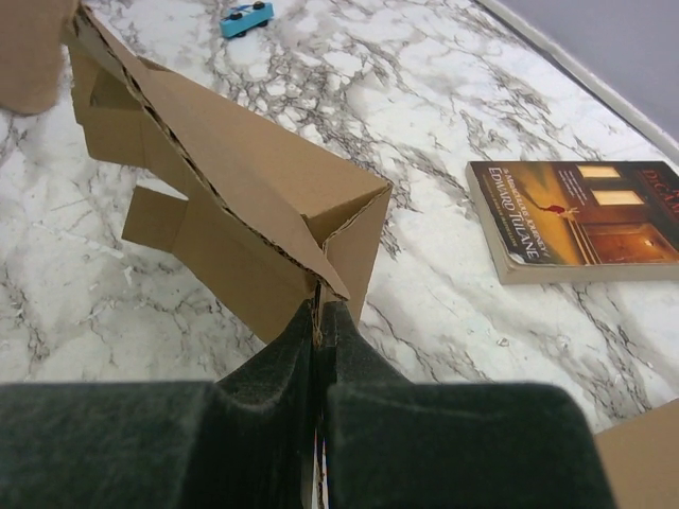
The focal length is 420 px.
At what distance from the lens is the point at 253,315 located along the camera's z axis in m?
0.25

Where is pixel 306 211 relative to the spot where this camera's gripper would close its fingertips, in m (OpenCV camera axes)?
(-0.006, -0.035, 0.004)

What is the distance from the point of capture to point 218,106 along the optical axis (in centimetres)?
21.7

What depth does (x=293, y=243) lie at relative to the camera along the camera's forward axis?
0.463 ft

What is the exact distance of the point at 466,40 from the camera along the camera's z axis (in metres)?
0.55

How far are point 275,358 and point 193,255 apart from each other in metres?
0.20

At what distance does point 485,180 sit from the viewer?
37.3 cm

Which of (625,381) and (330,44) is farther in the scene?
(330,44)

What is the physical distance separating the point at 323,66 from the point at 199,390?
0.52 meters

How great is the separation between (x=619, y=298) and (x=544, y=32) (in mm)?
423

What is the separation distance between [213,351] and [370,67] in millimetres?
385

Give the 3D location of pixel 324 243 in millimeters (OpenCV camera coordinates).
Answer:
(-6, -5, 152)

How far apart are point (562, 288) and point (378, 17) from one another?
453mm

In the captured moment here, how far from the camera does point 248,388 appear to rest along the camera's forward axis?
7.3cm

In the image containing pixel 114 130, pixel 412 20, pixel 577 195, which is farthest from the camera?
pixel 412 20

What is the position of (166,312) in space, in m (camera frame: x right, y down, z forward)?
(-0.128, 0.041, 0.304)

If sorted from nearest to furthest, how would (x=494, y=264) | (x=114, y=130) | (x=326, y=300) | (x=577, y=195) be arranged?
(x=326, y=300) < (x=114, y=130) < (x=494, y=264) < (x=577, y=195)

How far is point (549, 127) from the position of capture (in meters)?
0.45

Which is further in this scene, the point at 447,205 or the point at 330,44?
the point at 330,44

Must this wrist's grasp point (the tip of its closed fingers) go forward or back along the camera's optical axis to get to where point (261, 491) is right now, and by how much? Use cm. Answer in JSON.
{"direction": "back", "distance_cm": 9.8}

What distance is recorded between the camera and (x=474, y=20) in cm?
58.6

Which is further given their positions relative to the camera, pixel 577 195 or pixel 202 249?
pixel 577 195

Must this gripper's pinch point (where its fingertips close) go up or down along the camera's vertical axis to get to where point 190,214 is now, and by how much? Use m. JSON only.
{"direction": "up", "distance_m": 0.045}

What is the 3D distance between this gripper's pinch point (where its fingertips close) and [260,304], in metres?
0.11

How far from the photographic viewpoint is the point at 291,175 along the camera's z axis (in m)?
0.17

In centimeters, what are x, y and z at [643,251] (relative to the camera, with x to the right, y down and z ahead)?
(23.8, -0.4, 32.6)

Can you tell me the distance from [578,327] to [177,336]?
0.29 m
